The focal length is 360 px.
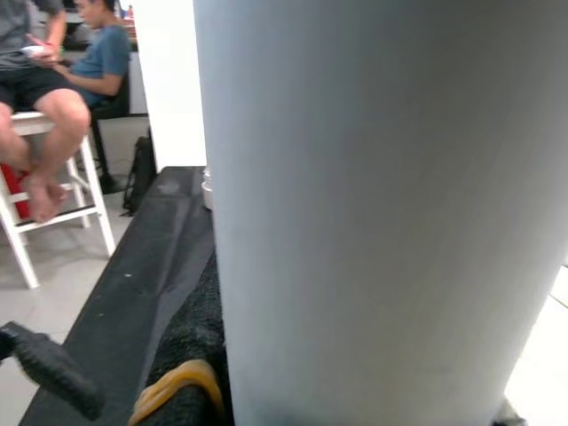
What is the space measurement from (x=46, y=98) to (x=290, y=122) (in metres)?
1.125

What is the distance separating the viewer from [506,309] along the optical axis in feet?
0.163

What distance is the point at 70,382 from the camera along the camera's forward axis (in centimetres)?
17.6

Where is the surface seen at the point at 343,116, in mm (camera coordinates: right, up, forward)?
(7, 10, 39)

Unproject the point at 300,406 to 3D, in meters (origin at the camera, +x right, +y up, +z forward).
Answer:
(0.003, -0.033, 0.059)

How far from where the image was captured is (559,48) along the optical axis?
0.039 meters

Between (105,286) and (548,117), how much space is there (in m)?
0.390

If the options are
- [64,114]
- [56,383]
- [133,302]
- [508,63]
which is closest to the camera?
[508,63]

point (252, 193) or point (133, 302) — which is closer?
point (252, 193)

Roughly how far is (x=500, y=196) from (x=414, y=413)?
0.038 m

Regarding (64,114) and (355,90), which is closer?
(355,90)

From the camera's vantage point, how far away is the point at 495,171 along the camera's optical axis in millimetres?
40

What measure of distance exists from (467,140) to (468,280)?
0.019 metres

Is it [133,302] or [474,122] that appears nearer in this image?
[474,122]

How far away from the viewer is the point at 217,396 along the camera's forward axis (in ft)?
0.199

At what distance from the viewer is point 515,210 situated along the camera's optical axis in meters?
0.043

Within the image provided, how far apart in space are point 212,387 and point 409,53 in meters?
0.058

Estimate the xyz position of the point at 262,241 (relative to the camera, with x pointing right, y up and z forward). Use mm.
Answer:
(-3, -5, 49)

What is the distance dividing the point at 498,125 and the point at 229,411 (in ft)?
0.203

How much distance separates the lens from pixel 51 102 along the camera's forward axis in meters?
0.933

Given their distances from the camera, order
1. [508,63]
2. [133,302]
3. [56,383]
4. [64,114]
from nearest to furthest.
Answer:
[508,63], [56,383], [133,302], [64,114]

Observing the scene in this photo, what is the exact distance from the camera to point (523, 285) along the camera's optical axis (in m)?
0.049

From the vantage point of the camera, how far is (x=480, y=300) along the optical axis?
4.8cm
